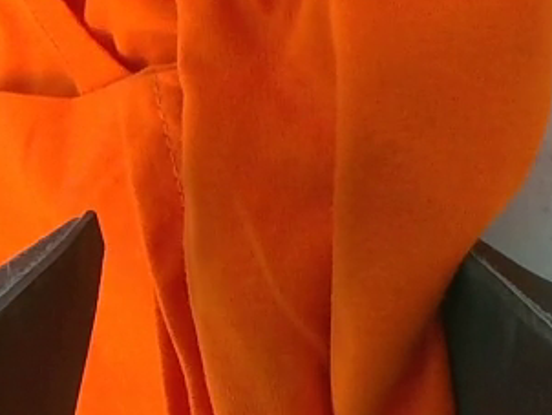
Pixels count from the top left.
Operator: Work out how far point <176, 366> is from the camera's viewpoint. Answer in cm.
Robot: Roughly 17.3 centimeters.
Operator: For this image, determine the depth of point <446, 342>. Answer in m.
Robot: I'd say 0.134 meters.
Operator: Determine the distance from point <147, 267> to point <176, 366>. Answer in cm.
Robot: approx 2.5 centimeters
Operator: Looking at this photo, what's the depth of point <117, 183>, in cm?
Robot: Roughly 18.6 centimeters.
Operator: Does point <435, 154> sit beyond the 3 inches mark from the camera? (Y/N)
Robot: Y
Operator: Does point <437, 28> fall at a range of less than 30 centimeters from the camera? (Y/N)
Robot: Y
